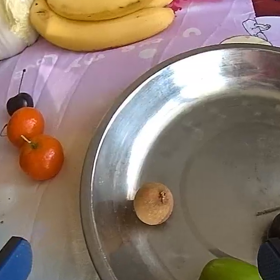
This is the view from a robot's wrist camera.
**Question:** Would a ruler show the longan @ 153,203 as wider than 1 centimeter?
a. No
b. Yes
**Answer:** b

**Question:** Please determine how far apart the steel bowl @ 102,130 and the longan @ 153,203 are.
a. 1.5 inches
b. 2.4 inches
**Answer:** b

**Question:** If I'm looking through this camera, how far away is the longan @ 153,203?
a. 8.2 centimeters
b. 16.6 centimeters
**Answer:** b

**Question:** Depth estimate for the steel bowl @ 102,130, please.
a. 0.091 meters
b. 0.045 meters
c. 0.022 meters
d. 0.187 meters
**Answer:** d

